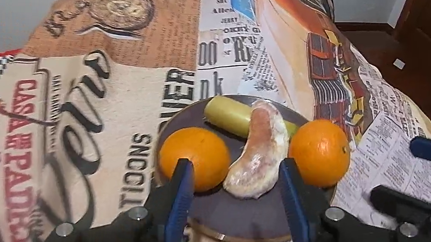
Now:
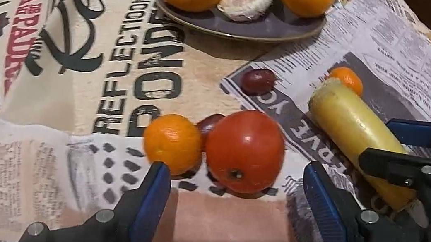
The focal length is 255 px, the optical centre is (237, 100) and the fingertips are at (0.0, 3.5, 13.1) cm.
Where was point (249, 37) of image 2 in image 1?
[256, 237]
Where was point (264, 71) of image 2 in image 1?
out of view
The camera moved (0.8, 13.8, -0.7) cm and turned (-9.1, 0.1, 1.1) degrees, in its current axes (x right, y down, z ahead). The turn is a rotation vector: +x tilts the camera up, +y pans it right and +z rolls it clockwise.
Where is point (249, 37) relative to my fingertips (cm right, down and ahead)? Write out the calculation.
Same point in image 1: (256, 237)
Lens distortion: too large to triangulate
Estimated depth ≈ 21.0 cm
Right of the camera = (x - centre x) × depth / focal length = (249 - 237) × 21.0 / 255 = 1.0 cm
Down from the camera = (y - centre y) × depth / focal length = (37 - 100) × 21.0 / 255 = -5.2 cm
Offset = (right, down, depth) - fingertips = (1.0, -5.2, 21.0) - (0.0, 3.5, 13.1) = (1.0, -8.7, 7.9) cm
Would closing now pinch that exact spot? no
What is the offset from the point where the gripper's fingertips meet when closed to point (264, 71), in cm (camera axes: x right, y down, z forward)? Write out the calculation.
Same point in image 1: out of view, so can't triangulate
Estimated depth ≈ 20.5 cm
Right of the camera = (x - centre x) × depth / focal length = (264 - 237) × 20.5 / 255 = 2.2 cm
Down from the camera = (y - centre y) × depth / focal length = (71 - 100) × 20.5 / 255 = -2.3 cm
Offset = (right, down, depth) - fingertips = (2.2, -2.3, 20.5) - (0.0, 3.5, 13.1) = (2.2, -5.8, 7.4) cm
Would closing now pinch that exact spot? no
